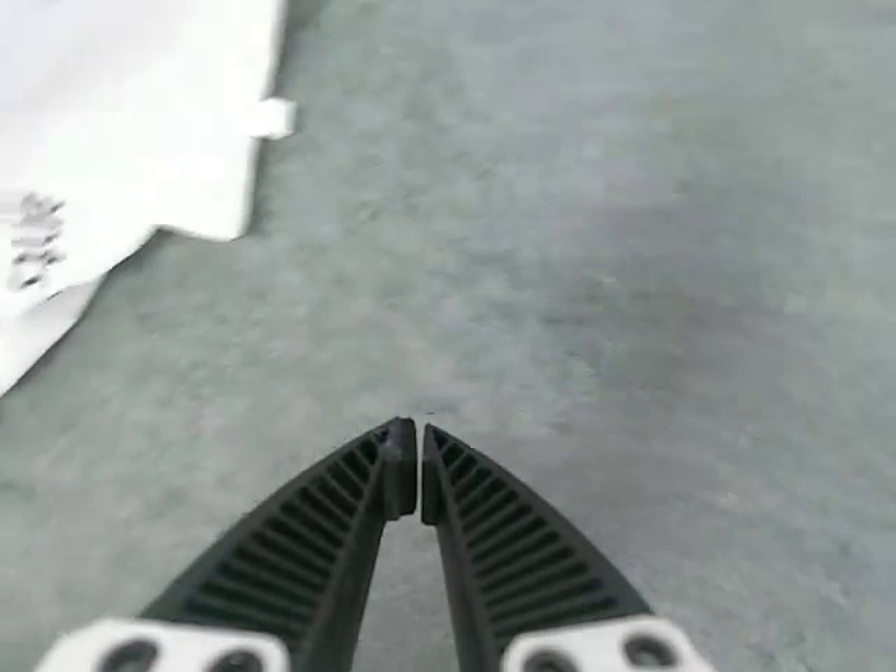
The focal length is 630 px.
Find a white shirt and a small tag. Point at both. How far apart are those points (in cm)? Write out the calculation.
White shirt: at (126, 126), depth: about 26.2 cm
Small tag: at (275, 118), depth: about 27.4 cm
Offset in the image plane: about 5.8 cm
Depth offset = 27.4 - 26.2 = 1.2 cm
Total distance = sqrt(offset in the image plane^2 + depth offset^2) = sqrt(5.8^2 + 1.2^2) = 5.9 cm
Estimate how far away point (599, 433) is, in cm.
30.8
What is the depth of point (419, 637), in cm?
29.6
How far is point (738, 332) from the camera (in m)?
0.320
